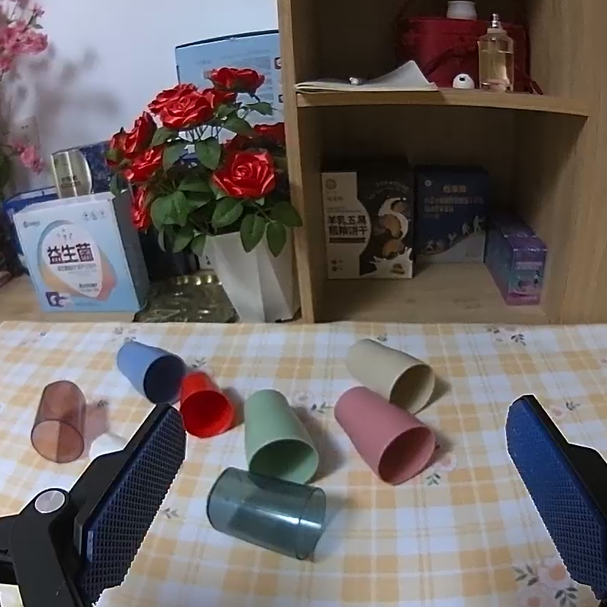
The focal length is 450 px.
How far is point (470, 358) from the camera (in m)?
0.608
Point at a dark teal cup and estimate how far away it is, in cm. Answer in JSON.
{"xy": [266, 511], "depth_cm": 33.3}
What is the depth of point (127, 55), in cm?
83.7
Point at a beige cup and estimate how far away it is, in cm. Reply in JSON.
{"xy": [393, 374], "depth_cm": 48.5}
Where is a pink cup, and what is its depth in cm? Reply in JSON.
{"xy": [383, 444], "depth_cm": 39.6}
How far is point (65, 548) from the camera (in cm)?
6.0
